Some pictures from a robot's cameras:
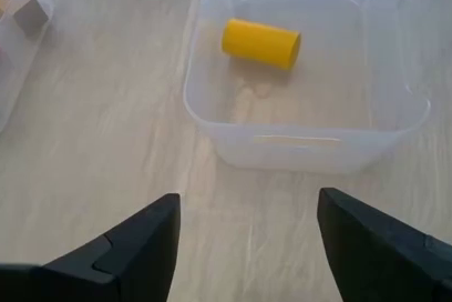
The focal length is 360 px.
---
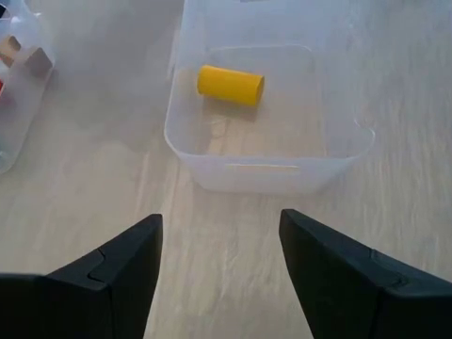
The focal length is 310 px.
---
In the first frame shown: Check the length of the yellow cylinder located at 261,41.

0.064 metres

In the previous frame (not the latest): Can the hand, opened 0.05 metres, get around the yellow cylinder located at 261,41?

yes

